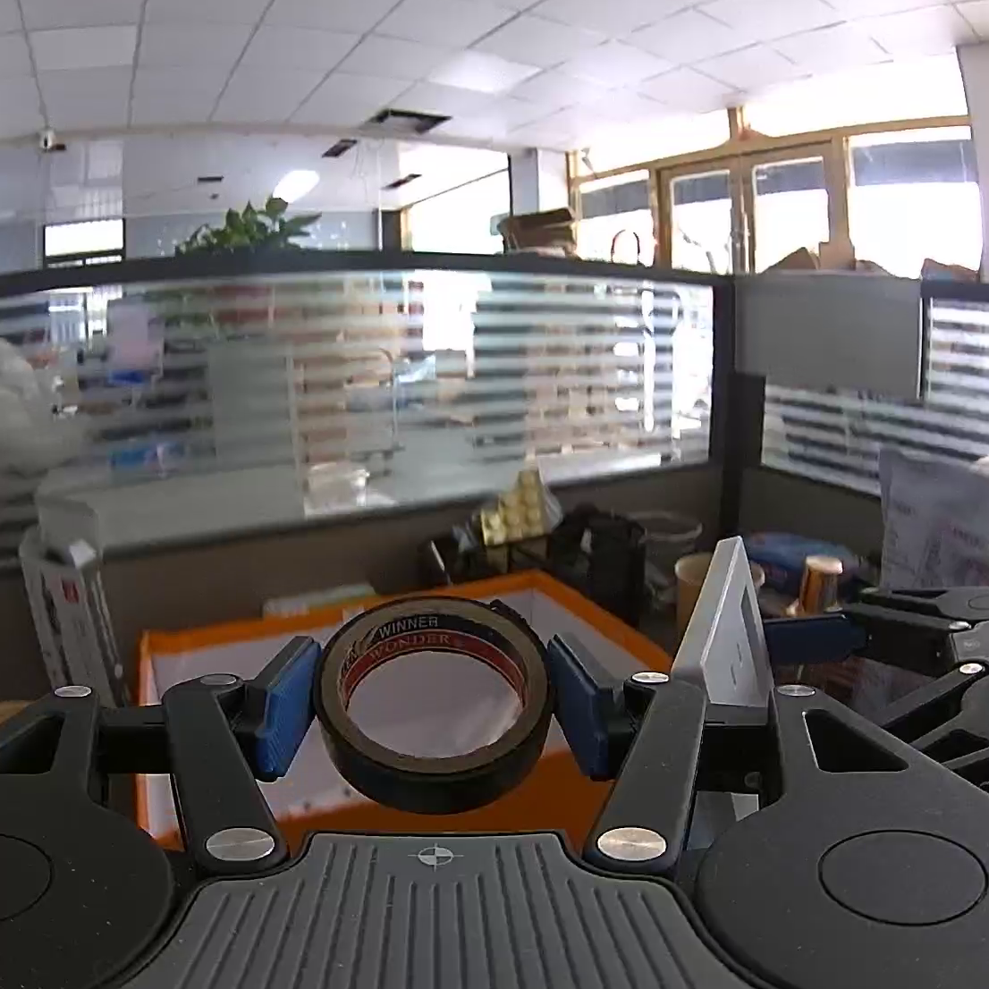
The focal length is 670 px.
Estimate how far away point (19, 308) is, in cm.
40.8
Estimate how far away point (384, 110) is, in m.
4.279
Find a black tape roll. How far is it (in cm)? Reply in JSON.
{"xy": [403, 627], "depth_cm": 14.0}
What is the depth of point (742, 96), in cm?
364.3
